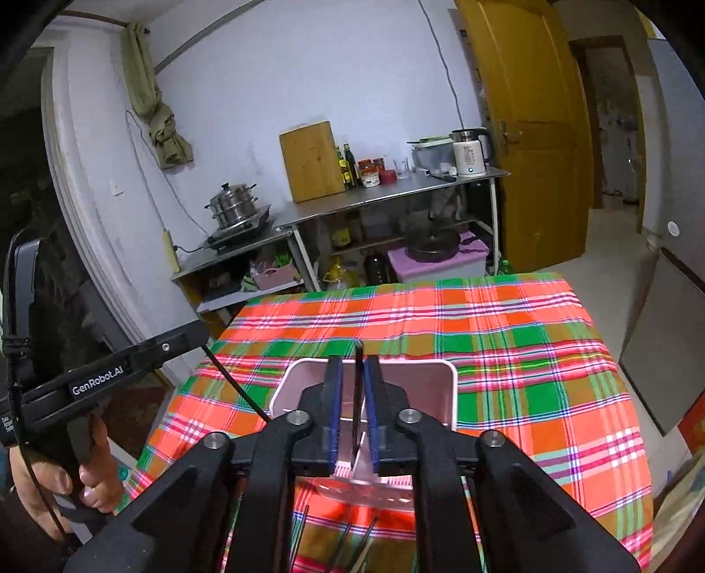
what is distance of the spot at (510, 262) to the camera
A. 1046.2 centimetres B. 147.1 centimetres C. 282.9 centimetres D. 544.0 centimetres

B.

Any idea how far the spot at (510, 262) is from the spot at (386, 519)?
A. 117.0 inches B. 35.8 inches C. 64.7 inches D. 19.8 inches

C.

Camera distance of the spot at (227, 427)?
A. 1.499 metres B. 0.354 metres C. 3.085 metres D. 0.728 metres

B.

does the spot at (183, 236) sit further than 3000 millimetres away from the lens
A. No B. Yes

A.

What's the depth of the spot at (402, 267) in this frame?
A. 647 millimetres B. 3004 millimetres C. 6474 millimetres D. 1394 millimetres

D.

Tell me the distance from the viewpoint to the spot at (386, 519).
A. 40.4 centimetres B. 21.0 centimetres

B.

